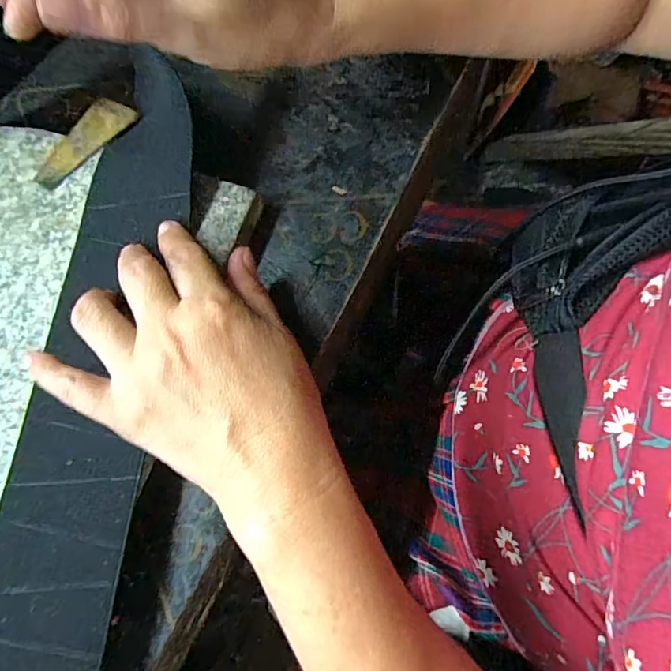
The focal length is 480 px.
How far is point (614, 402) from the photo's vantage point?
0.244 metres

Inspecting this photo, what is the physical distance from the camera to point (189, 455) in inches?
7.98

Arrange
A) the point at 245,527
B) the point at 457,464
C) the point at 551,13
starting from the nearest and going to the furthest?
the point at 245,527, the point at 551,13, the point at 457,464

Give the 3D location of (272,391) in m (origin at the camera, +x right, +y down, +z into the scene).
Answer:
(-0.026, 0.023, 0.203)

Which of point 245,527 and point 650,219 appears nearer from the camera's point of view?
point 245,527

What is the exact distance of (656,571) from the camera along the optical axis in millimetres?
182

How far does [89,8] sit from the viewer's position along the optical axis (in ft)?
0.598

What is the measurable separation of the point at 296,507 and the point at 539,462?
0.535 feet

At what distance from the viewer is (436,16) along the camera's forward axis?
24.6 centimetres

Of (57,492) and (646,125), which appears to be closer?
(57,492)

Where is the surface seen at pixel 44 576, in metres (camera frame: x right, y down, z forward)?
(-0.137, 0.114, 0.228)

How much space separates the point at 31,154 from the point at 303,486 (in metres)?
0.259

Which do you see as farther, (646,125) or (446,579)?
(646,125)

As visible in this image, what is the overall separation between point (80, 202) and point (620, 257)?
31.8cm

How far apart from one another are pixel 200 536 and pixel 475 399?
191 mm

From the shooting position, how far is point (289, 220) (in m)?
0.286

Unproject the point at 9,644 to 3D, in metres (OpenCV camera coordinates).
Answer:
(-0.149, 0.142, 0.222)

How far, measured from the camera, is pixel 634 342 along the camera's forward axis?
24.7 centimetres

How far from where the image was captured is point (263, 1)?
202 millimetres

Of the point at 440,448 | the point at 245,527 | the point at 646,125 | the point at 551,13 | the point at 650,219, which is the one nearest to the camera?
the point at 245,527

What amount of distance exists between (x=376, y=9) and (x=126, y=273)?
170mm

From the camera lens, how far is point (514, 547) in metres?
0.296

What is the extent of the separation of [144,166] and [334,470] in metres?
0.200
